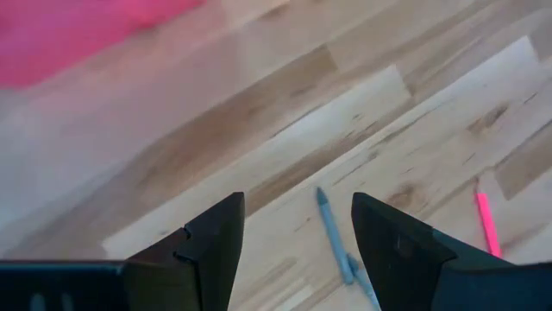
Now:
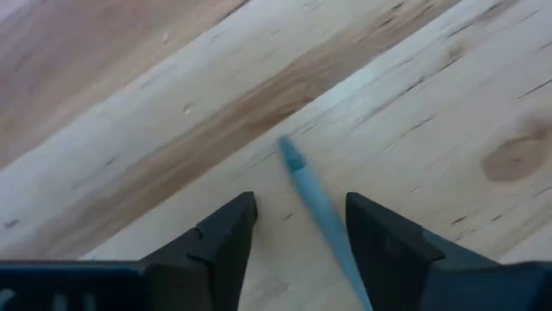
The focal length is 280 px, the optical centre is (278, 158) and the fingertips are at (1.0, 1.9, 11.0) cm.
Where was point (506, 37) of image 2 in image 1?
[394, 148]
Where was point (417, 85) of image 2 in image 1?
[358, 168]
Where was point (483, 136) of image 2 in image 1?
[385, 192]
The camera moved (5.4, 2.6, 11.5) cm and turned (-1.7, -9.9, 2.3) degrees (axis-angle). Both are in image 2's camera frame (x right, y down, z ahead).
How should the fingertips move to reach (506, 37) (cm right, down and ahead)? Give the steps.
Same point in image 1: (394, 148)
Lens distortion: small
Without the rotation = (394, 148) rotated by (1.7, 9.9, -2.3) degrees = (455, 132)
Parallax in y = 132 - 37 = 95 px
Pixels from centre = 132 - 158 = -26 px
Depth = (focal length * move down - pixels from centre * move ahead) / parallax = (280 * 2.6 - (-26) * 11.5) / 95 = (728 - (-299)) / 95 = 1027 / 95 = 10.8 cm
Right of the camera = (x - centre x) * depth / focal length = (506 - 278) * 10.8 / 280 = 8.8 cm
Down from the camera = (y - centre y) * depth / focal length = (37 - 158) * 10.8 / 280 = -4.7 cm
From the fingertips = (right, down, depth) - fingertips = (8.8, -4.7, 10.8) - (1.0, 1.9, 11.0) = (7.8, -6.6, -0.2) cm
Between the fingers? no
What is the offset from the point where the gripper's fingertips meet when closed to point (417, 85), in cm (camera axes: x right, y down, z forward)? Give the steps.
Same point in image 1: (358, 168)
Lens distortion: small
Without the rotation = (358, 168) rotated by (1.7, 9.9, -2.3) degrees = (414, 156)
Parallax in y = 156 - 85 = 71 px
Pixels from centre = 156 - 158 = -2 px
Depth = (focal length * move down - pixels from centre * move ahead) / parallax = (280 * 2.6 - (-2) * 11.5) / 71 = (728 - (-23)) / 71 = 751 / 71 = 10.6 cm
Right of the camera = (x - centre x) * depth / focal length = (417 - 278) * 10.6 / 280 = 5.3 cm
Down from the camera = (y - centre y) * depth / focal length = (85 - 158) * 10.6 / 280 = -2.8 cm
From the fingertips = (right, down, depth) - fingertips = (5.3, -2.8, 10.6) - (1.0, 1.9, 11.0) = (4.3, -4.7, -0.4) cm
Between the fingers? no
